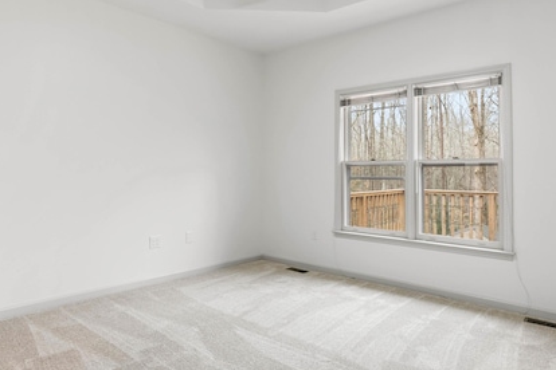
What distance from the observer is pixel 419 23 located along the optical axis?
363cm

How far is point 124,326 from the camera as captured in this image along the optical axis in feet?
9.40

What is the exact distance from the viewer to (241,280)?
4019mm

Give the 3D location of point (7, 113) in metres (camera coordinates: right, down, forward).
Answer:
(-2.07, -0.55, 2.98)

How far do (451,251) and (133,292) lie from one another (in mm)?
2931

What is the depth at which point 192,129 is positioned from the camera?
4239 mm

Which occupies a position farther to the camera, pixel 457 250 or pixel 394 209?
pixel 394 209

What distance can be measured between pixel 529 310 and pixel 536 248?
49cm

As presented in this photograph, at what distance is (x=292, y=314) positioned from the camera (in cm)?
311

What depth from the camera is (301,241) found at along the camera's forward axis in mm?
4643

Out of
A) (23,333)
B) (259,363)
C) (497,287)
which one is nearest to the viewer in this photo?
(259,363)

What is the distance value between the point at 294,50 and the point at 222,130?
1317mm

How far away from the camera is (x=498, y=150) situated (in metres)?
3.32

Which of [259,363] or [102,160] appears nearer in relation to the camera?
[259,363]

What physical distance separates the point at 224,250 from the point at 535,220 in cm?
311

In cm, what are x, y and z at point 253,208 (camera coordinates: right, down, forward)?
(-31, 29, 493)

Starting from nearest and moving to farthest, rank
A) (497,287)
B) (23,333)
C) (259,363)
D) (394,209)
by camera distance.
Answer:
(259,363), (23,333), (497,287), (394,209)

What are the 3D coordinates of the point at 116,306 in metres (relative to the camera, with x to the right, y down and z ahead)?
(-1.35, 1.01, 3.28)

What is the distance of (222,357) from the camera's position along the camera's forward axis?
2.41 meters

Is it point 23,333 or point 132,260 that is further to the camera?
point 132,260

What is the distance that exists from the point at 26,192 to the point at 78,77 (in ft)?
3.48

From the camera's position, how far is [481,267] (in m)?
3.32

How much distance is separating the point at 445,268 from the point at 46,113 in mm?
3684
